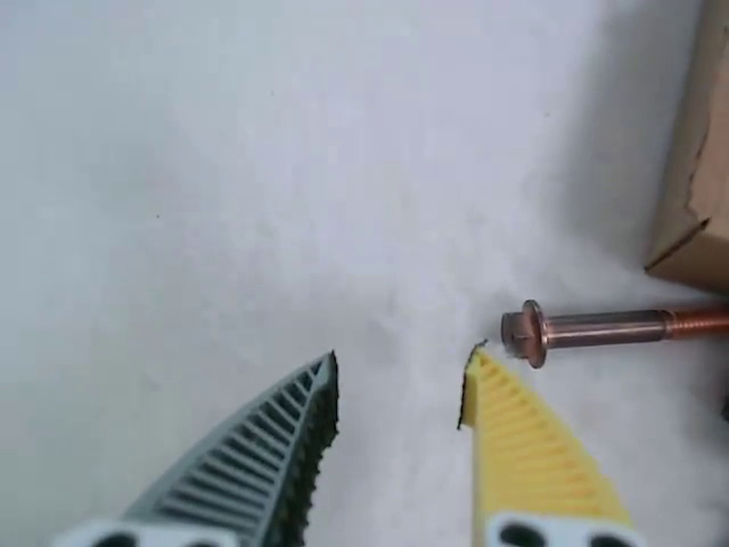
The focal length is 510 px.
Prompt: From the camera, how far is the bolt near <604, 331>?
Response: 169 millimeters

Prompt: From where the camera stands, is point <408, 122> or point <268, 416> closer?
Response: Point <268, 416>

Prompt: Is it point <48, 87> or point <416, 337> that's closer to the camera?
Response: Point <416, 337>

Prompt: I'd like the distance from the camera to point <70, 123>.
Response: 220 millimeters

